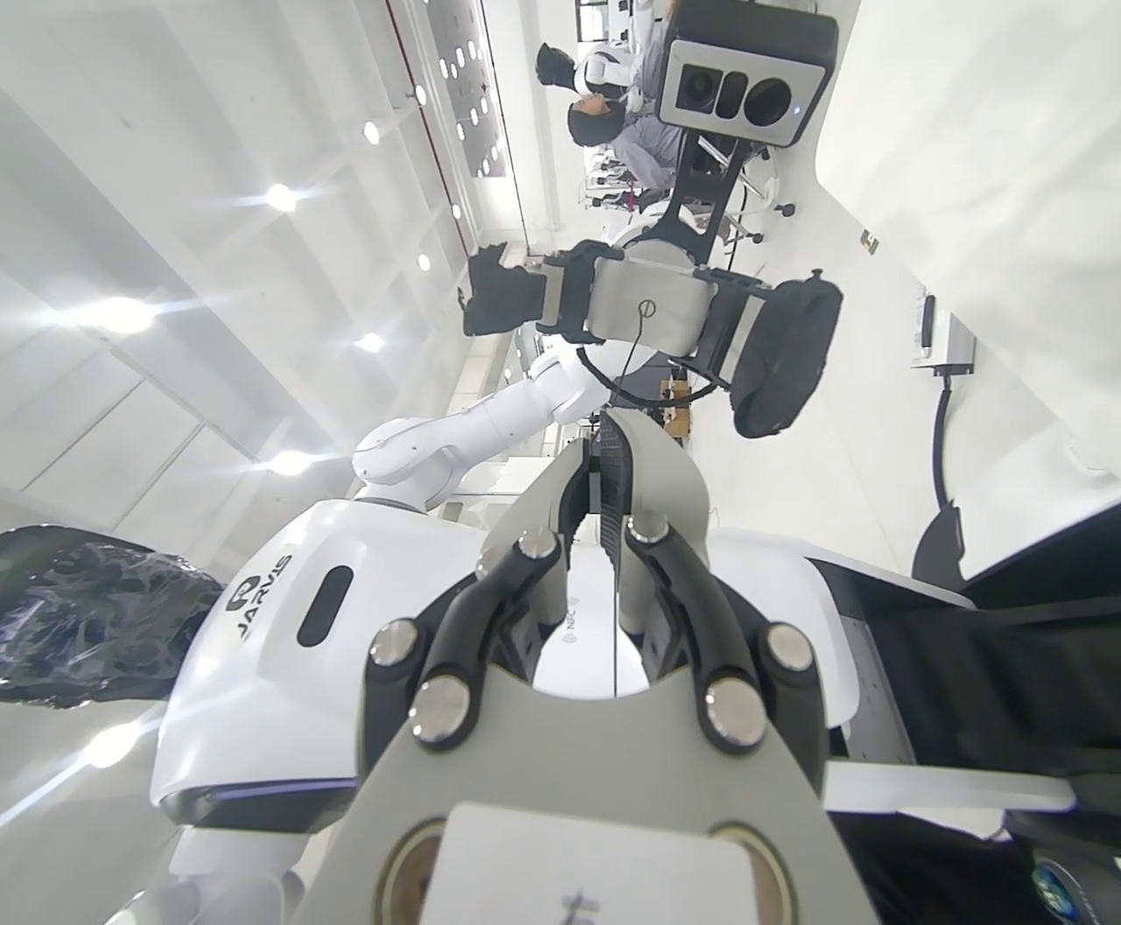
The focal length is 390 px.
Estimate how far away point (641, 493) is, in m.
0.09
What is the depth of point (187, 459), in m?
3.60
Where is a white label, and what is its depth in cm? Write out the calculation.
Position in the image: (504, 865)
Opposite edges: (436, 864), (750, 864)
Size in the image = 750 - 436 = 314 px
True size ≈ 3.7 cm
Distance from the camera = focal length * true size / size in the image = 390 * 3.7 / 314 = 4.6 cm
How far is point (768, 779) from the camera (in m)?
0.05
